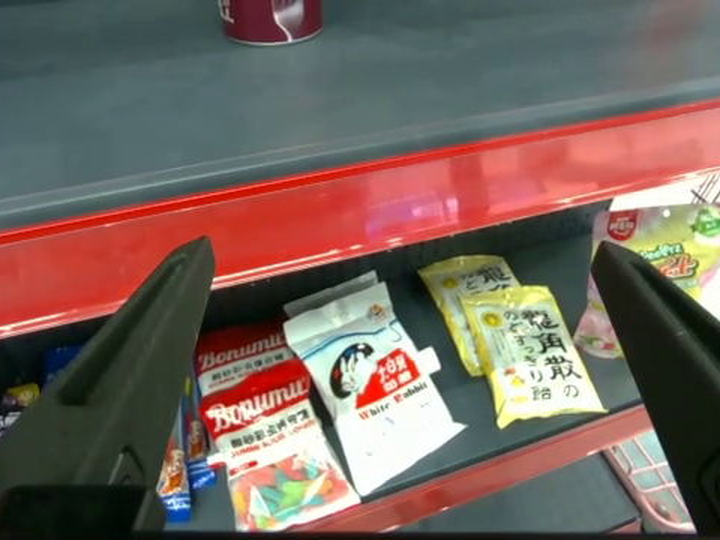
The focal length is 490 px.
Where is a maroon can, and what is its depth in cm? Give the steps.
Location: (291, 24)
Endpoints: (224, 22), (321, 22)
Size in pixels = 321 − 224 = 97 px
Physical size ≈ 6.2 cm
Depth = focal length × physical size / size in pixels = 490 × 6.2 / 97 = 31.3 cm
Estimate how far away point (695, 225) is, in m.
0.558
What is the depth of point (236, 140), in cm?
22.3
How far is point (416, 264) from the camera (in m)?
0.740
